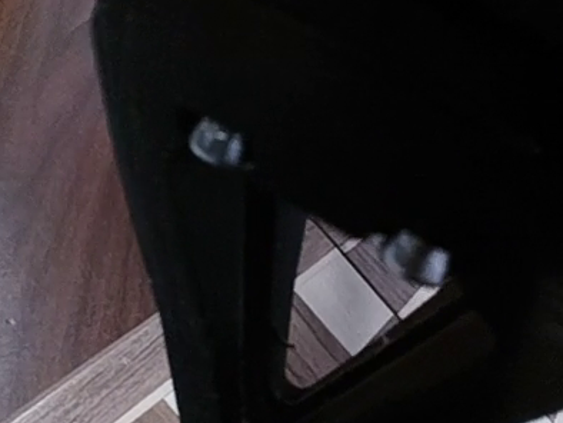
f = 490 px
Comparing the spot at (207, 309) and the spot at (493, 369), the smaller distance from the camera belongs to the spot at (493, 369).
In terms of distance to the camera, between the spot at (29, 367) and the spot at (232, 387) the larger belongs to the spot at (29, 367).
Relative to the camera, the spot at (5, 312) sits at a depth of 0.144 metres.
A straight line from the spot at (29, 367) to the spot at (5, 312) would be 0.021 metres long.
